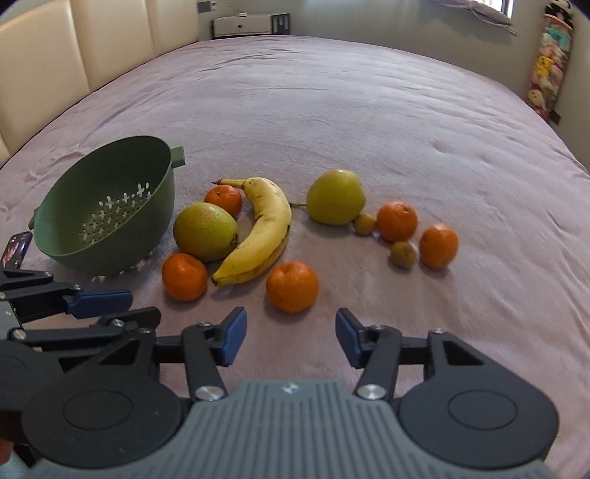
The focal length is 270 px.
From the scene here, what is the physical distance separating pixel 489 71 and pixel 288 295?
8.064 feet

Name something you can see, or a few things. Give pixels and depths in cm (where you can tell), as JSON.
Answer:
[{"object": "padded headboard", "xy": [110, 40]}, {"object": "low cabinet", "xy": [250, 18], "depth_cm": 143.0}]

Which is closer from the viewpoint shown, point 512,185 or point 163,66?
point 512,185

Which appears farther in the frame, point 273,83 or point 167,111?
point 273,83

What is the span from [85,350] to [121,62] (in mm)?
1436

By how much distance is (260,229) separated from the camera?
0.271 m

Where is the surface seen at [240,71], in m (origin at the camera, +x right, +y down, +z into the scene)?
(-0.159, -0.558, 0.735)

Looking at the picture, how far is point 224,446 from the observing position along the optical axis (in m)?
0.041

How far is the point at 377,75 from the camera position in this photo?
0.709m

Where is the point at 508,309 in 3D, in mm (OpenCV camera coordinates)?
(239, 67, 228)

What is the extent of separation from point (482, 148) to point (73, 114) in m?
1.248

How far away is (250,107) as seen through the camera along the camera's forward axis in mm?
531

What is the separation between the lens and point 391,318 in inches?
9.34

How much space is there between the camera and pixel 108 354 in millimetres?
70

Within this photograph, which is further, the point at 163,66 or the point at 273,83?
the point at 163,66

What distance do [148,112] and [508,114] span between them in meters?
1.105

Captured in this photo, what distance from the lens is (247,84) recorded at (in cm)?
63.9

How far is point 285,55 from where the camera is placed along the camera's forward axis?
0.877m
